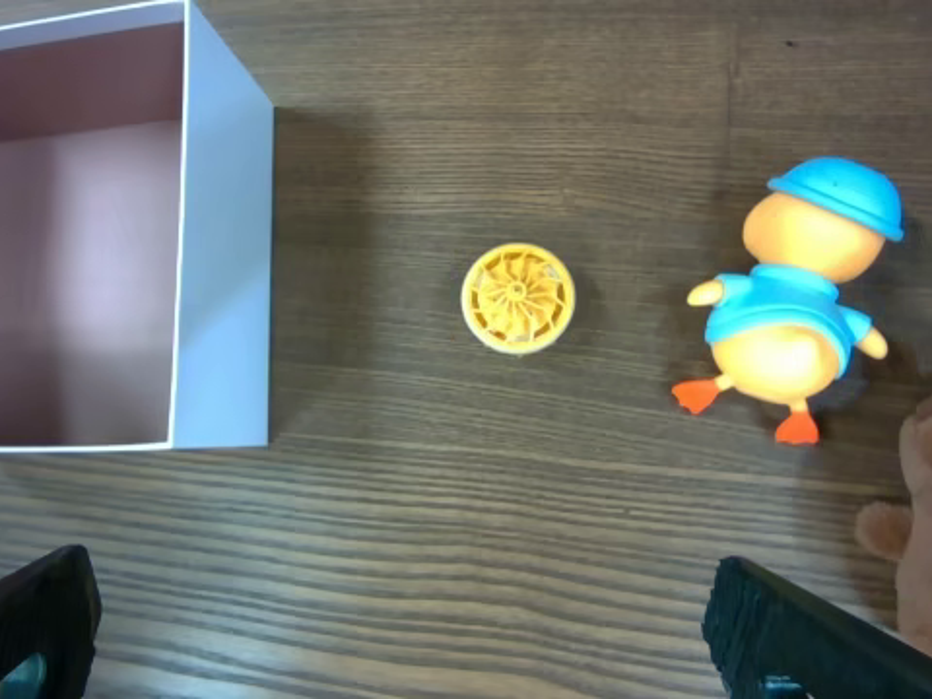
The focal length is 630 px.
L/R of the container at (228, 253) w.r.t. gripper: left
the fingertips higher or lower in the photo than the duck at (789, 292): lower
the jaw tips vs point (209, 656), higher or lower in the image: higher
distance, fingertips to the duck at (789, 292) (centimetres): 23
